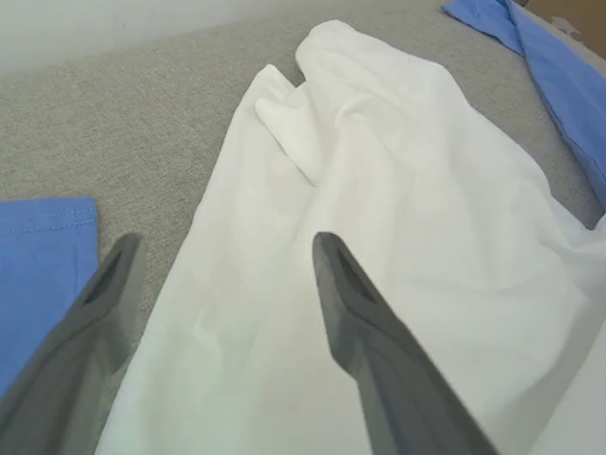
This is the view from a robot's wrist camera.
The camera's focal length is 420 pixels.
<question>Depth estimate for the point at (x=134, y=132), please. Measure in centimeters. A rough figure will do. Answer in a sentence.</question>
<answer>Looking through the camera, the point at (x=134, y=132) is about 24 cm away.</answer>
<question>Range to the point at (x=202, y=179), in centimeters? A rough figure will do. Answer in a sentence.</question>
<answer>The camera sees the point at (x=202, y=179) at a depth of 22 cm.</answer>
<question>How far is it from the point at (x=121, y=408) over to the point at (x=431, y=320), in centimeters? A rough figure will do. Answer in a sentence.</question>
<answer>The point at (x=121, y=408) and the point at (x=431, y=320) are 13 cm apart.</answer>
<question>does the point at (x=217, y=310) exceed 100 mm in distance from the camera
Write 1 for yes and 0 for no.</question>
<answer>1</answer>
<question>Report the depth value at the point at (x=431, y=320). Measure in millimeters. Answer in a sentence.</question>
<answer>The point at (x=431, y=320) appears at a camera distance of 202 mm.</answer>
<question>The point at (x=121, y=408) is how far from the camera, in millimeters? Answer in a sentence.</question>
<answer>The point at (x=121, y=408) sits 147 mm from the camera.</answer>
